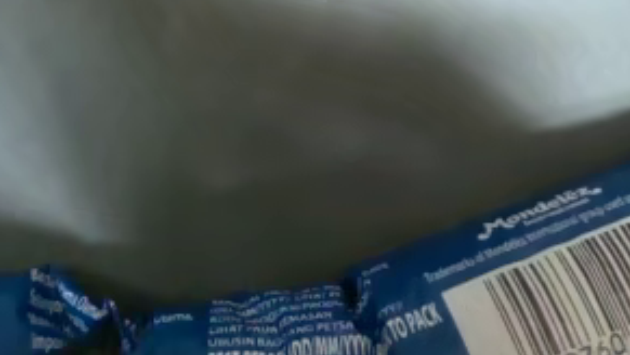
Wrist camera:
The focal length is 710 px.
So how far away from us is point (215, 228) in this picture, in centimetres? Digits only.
11.0

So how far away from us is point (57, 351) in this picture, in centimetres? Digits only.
9.0

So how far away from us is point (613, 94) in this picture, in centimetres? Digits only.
10.9

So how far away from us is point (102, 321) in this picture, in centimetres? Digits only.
10.4

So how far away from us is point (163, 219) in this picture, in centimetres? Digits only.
10.8

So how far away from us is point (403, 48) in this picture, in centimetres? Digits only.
10.3

